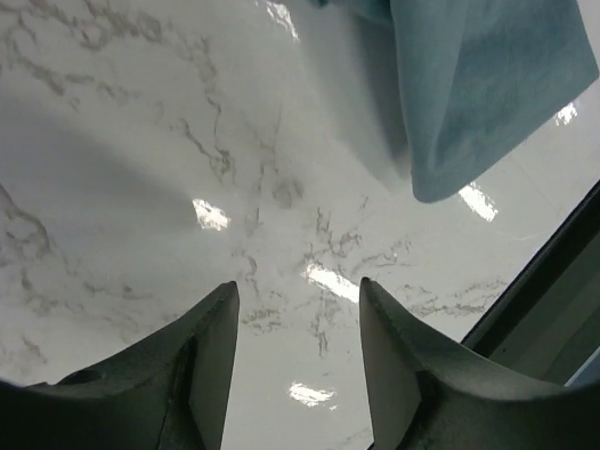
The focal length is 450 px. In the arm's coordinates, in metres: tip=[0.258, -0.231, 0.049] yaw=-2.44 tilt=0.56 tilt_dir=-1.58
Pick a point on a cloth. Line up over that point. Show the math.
Cloth: pixel (494, 51)
Going straight down, the gripper lands at: (259, 240)
Offset right in the image: about 0.080 m
Offset up in the image: about 0.071 m
Image right, in the arm's axes = (cos(yaw), sin(yaw)) = (cos(-2.44), sin(-2.44)) = (-0.764, -0.645)
Image up, in the arm's axes = (-sin(yaw), cos(yaw)) = (0.645, -0.764)
Move = offset right * image right + offset up * image up = 0.080 * (-0.764, -0.645) + 0.071 * (0.645, -0.764) = (-0.015, -0.106) m
Target = tip + move = (0.258, -0.231) + (-0.015, -0.106) = (0.243, -0.337) m
Distance to move = sqrt((-0.015)^2 + (-0.106)^2) = 0.107 m
Lined up before moving (within 0.02 m)? 0.107 >= 0.02, so no
